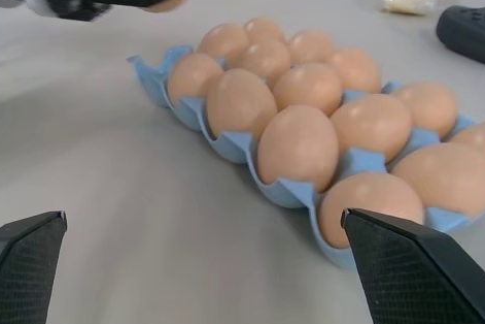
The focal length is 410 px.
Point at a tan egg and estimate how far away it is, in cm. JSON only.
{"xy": [453, 177], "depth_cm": 18.4}
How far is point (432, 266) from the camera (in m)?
0.07
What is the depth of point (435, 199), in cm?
18.5
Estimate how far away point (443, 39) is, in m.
0.43
